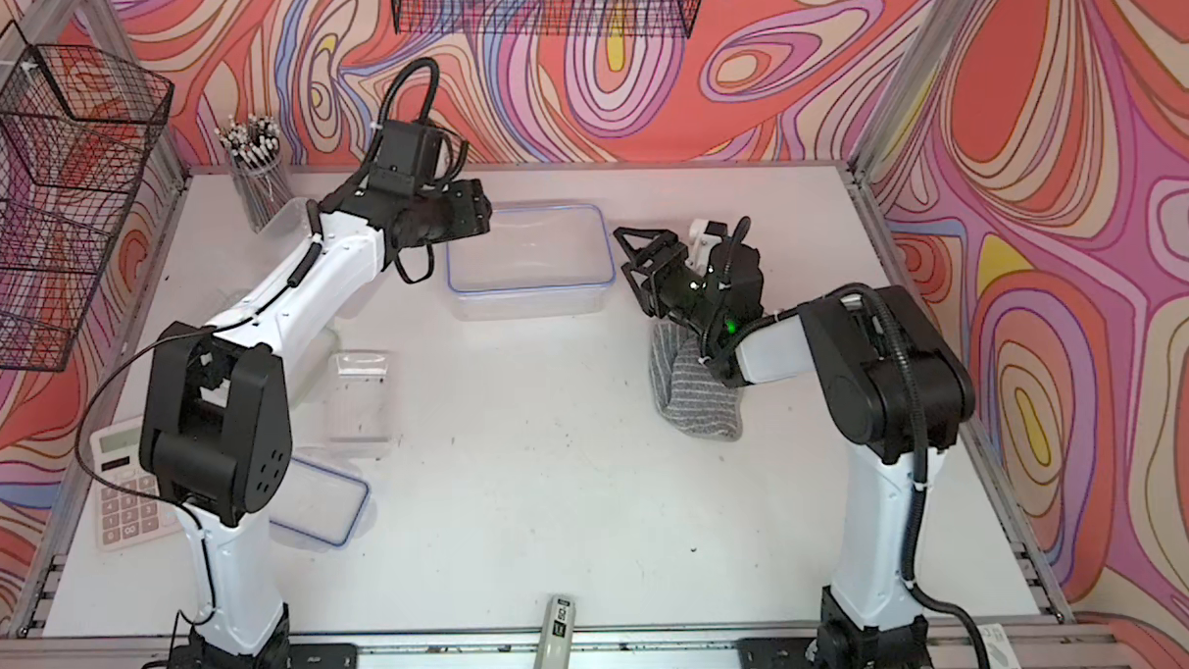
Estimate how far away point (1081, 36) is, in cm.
79.9
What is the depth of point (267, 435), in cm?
50.5
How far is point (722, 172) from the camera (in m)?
1.246
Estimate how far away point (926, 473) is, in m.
0.585
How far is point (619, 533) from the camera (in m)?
0.855
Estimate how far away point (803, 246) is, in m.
1.123
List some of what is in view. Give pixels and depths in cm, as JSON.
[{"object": "small clear box blue lid", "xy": [356, 413], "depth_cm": 94.9}, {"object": "small blue rimmed lid", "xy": [319, 503], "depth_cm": 87.2}, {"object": "mesh pen cup", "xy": [252, 143], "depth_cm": 100.7}]
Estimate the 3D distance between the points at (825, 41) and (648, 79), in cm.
26.8
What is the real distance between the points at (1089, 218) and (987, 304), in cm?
20.1
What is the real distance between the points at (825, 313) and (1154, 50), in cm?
46.5
